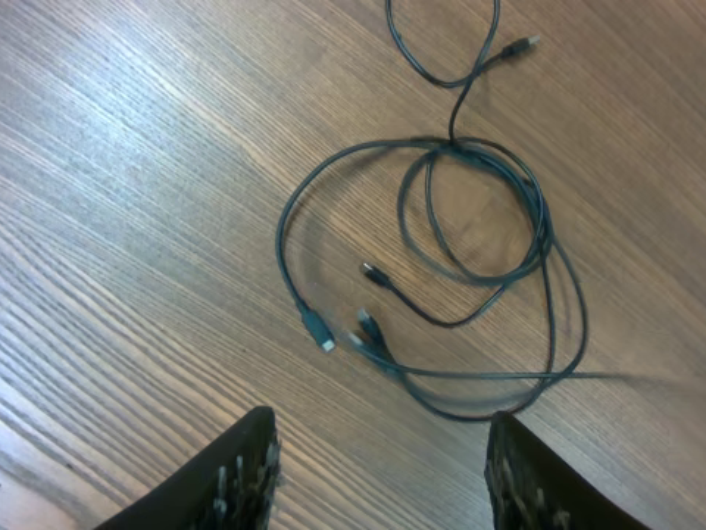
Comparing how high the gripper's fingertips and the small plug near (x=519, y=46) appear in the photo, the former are lower.
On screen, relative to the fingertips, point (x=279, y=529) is lower.
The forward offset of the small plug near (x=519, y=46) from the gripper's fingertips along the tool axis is 13.7 inches.
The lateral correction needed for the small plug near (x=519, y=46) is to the right.
